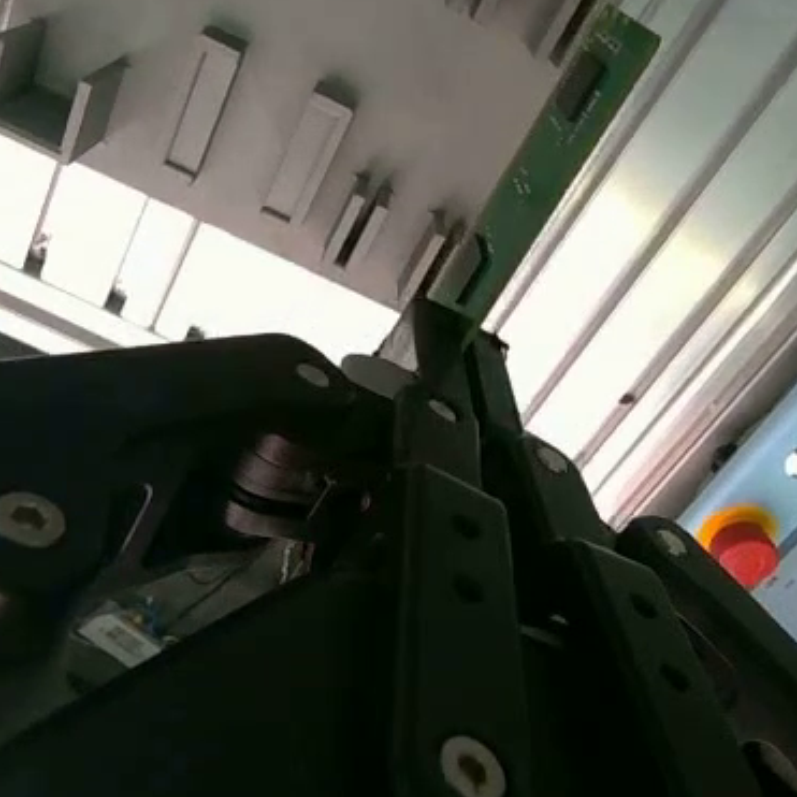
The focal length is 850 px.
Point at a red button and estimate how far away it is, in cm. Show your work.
Location: (744, 551)
Edge pixels: (722, 527), (769, 574)
Size in the image = √((769 - 722)² + (574 - 527)²) = 66 px
Physical size ≈ 3.0 cm
Depth = focal length · physical size / size in the image = 850 · 3.0 / 66 = 38.6 cm
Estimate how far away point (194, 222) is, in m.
0.376
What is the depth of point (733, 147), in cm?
34.9
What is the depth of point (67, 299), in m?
0.398
